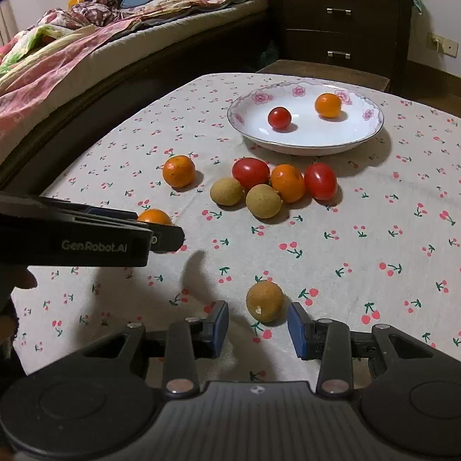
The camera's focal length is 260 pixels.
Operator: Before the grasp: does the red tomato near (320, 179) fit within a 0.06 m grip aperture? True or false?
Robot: true
